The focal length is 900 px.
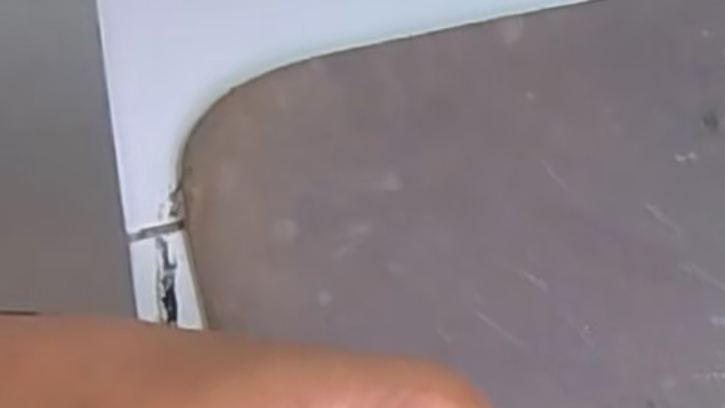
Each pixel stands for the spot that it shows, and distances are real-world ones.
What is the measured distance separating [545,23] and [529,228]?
0.240ft

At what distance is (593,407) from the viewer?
203mm

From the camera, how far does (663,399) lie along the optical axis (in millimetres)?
203

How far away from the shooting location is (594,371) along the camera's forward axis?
208 mm

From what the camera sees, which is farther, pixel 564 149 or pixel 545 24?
pixel 545 24

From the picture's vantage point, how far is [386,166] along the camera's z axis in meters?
0.245

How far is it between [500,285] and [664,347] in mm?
42

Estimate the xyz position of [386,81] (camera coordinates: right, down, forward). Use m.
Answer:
(0.008, -0.036, 0.260)

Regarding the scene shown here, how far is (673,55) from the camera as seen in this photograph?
0.260 m

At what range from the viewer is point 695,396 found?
203mm

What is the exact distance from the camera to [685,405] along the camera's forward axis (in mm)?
202

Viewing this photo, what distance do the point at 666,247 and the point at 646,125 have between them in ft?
0.129

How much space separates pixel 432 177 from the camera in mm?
242

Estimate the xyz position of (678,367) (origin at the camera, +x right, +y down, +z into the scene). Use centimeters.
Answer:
(7.4, 3.8, 20.7)

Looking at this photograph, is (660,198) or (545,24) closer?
(660,198)

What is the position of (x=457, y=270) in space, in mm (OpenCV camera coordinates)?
(24, 16, 226)

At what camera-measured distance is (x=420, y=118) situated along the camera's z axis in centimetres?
25.2

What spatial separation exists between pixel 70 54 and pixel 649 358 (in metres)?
0.446

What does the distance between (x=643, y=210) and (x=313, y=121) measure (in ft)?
0.307

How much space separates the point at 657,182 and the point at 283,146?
10.2 cm
